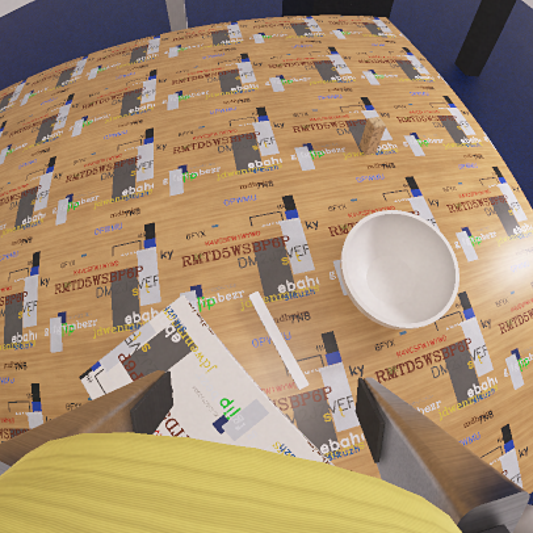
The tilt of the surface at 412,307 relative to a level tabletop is 32 degrees.
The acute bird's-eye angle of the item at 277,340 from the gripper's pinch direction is 61 degrees.
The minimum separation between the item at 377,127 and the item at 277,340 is 0.215m.
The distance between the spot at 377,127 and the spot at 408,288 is 0.180m.
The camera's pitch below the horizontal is 67 degrees.
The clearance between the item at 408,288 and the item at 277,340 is 0.068m.
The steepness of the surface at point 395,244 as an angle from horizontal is 32 degrees.
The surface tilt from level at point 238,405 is 0 degrees.
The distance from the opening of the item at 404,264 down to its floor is 0.037m.
